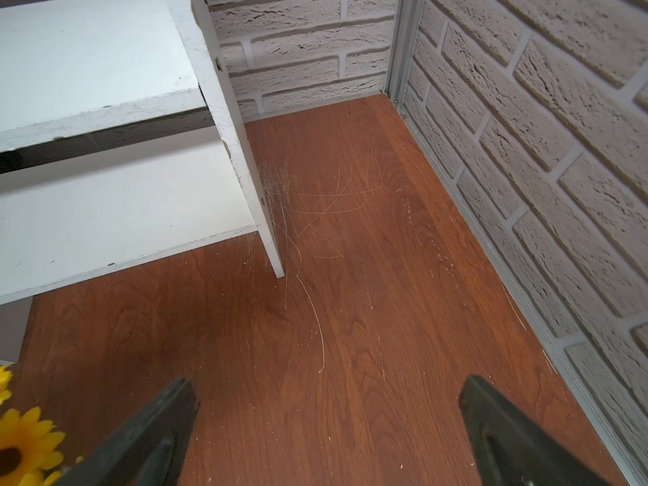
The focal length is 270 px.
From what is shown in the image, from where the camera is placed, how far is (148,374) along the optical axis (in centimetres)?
31.7

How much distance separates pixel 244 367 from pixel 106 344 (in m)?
0.169

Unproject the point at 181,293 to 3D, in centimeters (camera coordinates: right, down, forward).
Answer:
(-18.4, 6.1, 36.1)

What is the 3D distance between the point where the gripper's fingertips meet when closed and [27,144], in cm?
19.7

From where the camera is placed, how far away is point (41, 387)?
0.314 m

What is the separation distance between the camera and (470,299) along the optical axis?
1.138 ft

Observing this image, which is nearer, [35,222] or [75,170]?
[35,222]

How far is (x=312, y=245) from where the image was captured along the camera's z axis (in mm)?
390

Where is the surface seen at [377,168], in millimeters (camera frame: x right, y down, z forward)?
(91, -118, 459)

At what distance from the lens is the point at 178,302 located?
35.6 cm

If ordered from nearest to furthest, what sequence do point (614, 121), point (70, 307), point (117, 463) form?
point (117, 463), point (614, 121), point (70, 307)

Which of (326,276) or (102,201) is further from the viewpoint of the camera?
(326,276)

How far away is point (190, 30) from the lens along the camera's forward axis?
131 mm

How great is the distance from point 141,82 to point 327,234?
0.904 ft

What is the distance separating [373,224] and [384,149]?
0.503 feet

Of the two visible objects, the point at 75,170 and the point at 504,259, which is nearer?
the point at 75,170

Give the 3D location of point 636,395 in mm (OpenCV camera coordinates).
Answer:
(323, 146, 271)

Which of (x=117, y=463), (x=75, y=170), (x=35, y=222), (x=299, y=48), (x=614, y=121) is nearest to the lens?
(x=117, y=463)

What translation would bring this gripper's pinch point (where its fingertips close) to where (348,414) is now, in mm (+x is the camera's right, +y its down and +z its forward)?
(23, 121, 197)

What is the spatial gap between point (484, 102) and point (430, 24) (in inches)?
6.81

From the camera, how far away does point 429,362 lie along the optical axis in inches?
12.34

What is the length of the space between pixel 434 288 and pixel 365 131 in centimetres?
30.0

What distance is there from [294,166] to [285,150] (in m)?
0.039

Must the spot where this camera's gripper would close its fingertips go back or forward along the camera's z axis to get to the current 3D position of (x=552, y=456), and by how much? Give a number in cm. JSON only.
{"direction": "back", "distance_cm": 3.6}

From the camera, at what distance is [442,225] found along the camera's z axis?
15.78 inches

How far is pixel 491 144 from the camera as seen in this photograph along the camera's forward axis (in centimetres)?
37.2

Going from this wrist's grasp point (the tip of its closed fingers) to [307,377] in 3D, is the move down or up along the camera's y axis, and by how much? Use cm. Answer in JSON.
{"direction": "down", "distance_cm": 9.2}
